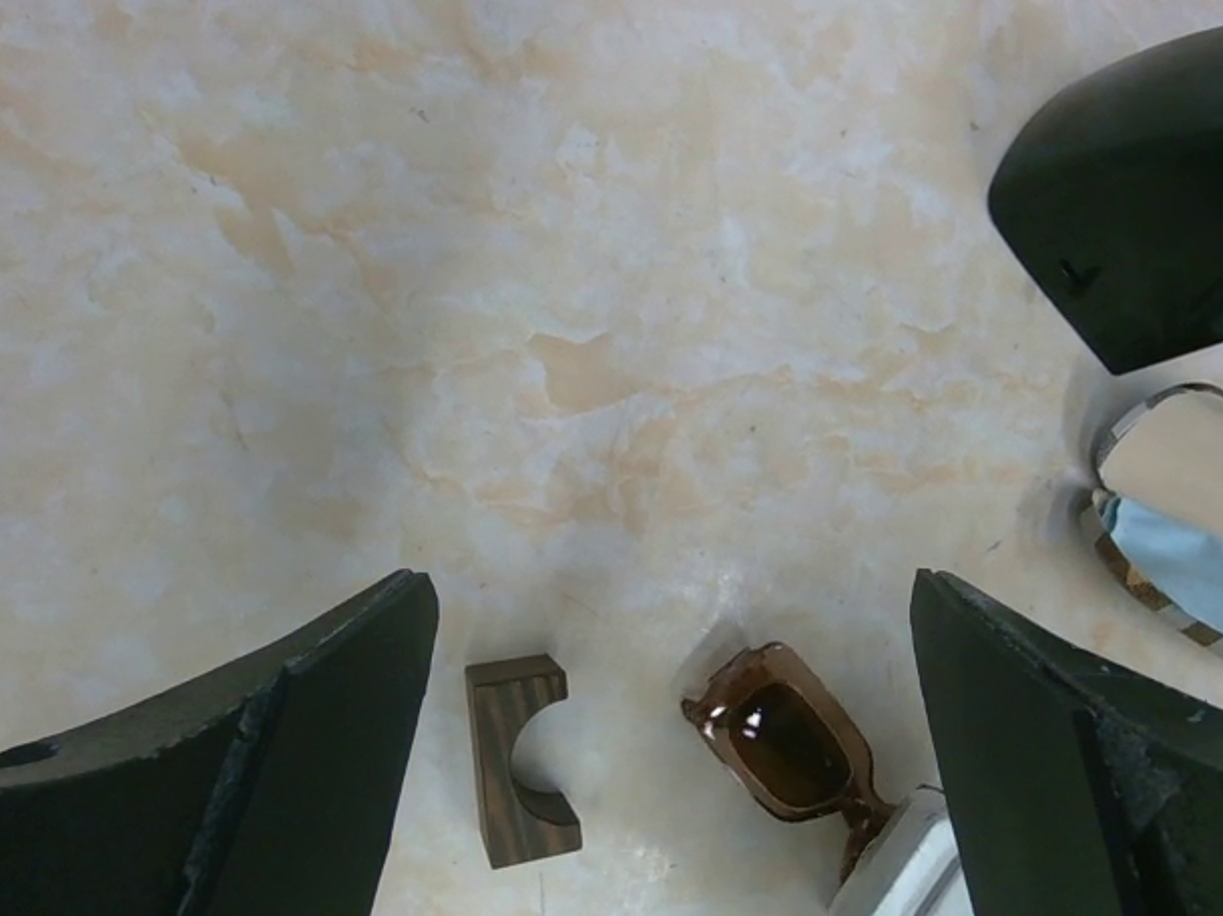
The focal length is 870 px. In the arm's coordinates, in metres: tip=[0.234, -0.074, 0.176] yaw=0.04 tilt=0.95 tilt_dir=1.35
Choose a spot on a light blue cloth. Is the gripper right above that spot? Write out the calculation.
Light blue cloth: pixel (1215, 581)
Where the gripper would land: (512, 554)
Gap right in the picture ≈ 0.283 m
Gap up in the picture ≈ -0.013 m
Picture right, in the arm's axes = (cos(yaw), sin(yaw)) = (cos(0.04), sin(0.04)) = (0.999, 0.040)
Picture up, in the arm's axes = (-sin(yaw), cos(yaw)) = (-0.040, 0.999)
Move = gap right × picture right + gap up × picture up = 0.283 × (0.999, 0.040) + (-0.013) × (-0.040, 0.999) = (0.283, -0.002) m
Goal = tip + move = (0.234, -0.074) + (0.283, -0.002) = (0.517, -0.076) m
Length of the move = √(0.283² + (-0.002)²) = 0.283 m
Lined up (within 0.02 m)? 0.283 ≥ 0.02, so no
